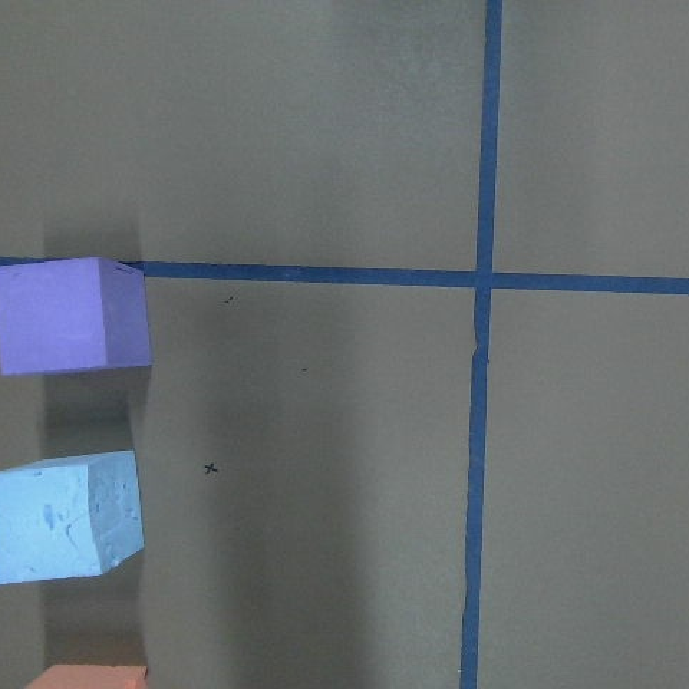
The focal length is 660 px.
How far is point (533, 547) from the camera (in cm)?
40.6
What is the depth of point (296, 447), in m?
0.412
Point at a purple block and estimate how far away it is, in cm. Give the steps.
Location: (71, 315)
Edge pixels: (66, 261), (76, 371)
Apparent size = √((76 − 66)² + (371 − 261)²) = 110 px
Physical size ≈ 6.0 cm
Depth = focal length × physical size / apparent size = 660 × 6.0 / 110 = 36.0 cm
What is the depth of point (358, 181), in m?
0.415
